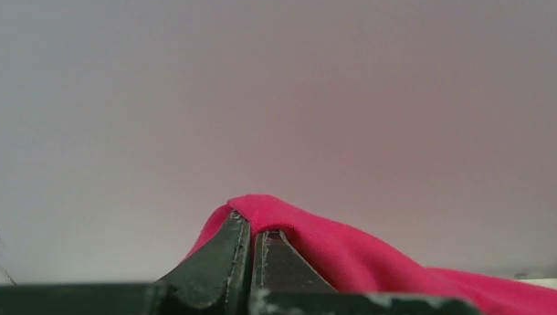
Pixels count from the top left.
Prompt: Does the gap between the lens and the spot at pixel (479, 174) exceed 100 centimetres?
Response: Nope

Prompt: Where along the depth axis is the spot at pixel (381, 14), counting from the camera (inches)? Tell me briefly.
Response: The spot at pixel (381, 14) sits 14.1 inches from the camera.

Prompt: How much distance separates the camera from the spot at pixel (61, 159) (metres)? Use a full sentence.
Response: The spot at pixel (61, 159) is at a depth of 0.450 metres.

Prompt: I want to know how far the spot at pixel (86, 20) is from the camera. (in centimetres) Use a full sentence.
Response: The estimated depth of the spot at pixel (86, 20) from the camera is 33.7 centimetres.

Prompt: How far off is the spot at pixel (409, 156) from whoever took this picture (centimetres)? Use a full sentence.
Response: From the viewpoint of this photo, the spot at pixel (409, 156) is 49.8 centimetres away.

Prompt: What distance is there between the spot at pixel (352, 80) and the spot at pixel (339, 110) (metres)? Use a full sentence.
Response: Measured point to point, the spot at pixel (352, 80) and the spot at pixel (339, 110) are 0.039 metres apart.

